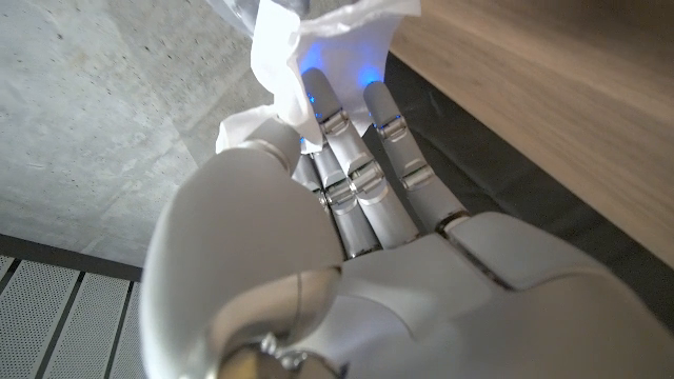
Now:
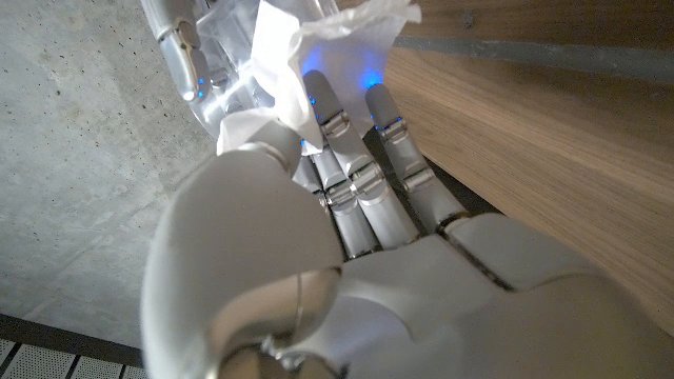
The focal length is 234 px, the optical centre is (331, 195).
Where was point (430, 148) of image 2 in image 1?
[446, 82]
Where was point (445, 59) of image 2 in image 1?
out of view
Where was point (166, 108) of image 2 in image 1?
[170, 49]
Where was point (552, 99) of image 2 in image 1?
[586, 19]
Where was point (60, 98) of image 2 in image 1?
[63, 42]
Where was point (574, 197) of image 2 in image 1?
[593, 130]
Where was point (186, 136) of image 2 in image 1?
[194, 79]
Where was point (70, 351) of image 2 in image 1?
[124, 278]
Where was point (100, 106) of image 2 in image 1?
[104, 50]
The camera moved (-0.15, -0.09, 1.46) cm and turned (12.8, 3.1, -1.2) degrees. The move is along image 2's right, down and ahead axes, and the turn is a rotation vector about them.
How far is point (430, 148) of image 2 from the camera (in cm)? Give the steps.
Same point in image 1: (446, 82)
Lens distortion: small, but non-square pixels can throw off triangulation
Estimated depth ≈ 52.0 cm
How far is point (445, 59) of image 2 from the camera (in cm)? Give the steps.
Same point in image 1: out of view, so can't triangulate
Estimated depth ≈ 31.8 cm
